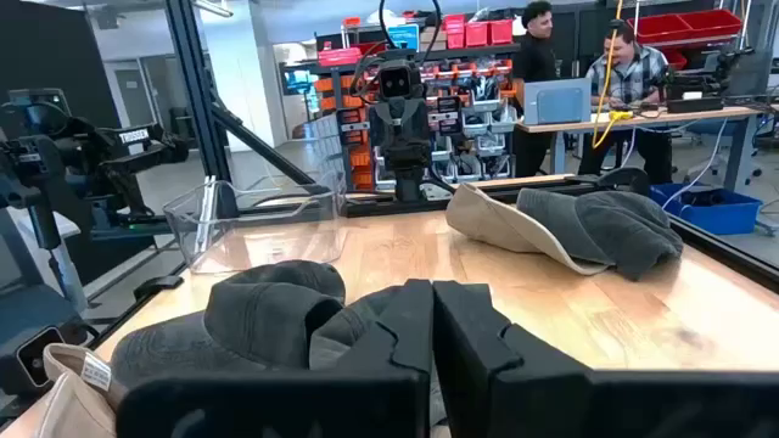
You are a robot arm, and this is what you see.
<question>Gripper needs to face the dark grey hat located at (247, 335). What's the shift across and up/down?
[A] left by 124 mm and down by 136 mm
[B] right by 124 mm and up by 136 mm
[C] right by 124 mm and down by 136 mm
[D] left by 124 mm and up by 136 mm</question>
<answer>[A] left by 124 mm and down by 136 mm</answer>
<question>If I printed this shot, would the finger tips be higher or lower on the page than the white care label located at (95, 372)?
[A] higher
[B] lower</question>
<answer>[A] higher</answer>
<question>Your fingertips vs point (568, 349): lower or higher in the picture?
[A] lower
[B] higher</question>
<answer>[B] higher</answer>
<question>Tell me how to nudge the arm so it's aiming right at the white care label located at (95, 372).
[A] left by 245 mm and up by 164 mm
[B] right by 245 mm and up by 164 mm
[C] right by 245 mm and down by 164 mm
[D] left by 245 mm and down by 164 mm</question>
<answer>[D] left by 245 mm and down by 164 mm</answer>
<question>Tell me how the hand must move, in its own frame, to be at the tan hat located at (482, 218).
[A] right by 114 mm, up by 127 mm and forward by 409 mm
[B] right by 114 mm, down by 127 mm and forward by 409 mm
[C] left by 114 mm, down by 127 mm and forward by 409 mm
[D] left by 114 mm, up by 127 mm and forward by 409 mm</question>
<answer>[B] right by 114 mm, down by 127 mm and forward by 409 mm</answer>
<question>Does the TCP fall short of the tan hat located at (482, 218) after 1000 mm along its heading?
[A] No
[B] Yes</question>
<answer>[A] No</answer>
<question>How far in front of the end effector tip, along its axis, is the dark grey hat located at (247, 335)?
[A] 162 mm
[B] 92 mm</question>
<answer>[A] 162 mm</answer>
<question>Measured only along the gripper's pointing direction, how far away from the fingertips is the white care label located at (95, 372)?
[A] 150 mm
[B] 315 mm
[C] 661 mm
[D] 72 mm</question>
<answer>[A] 150 mm</answer>
